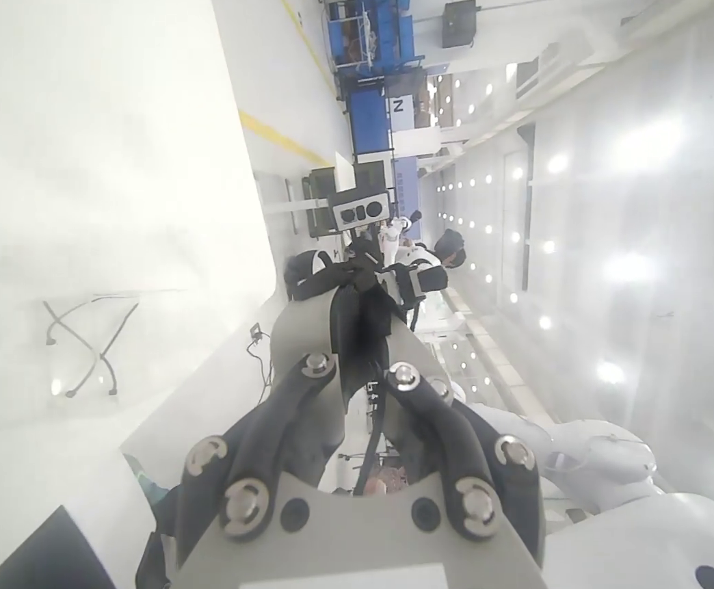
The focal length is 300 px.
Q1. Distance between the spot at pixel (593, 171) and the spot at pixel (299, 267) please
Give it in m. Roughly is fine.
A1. About 4.8 metres

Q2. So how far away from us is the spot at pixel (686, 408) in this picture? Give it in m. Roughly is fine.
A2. About 3.6 metres

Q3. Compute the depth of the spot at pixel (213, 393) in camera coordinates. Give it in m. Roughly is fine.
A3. About 1.5 metres

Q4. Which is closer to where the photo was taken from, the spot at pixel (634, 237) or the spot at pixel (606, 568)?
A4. The spot at pixel (606, 568)

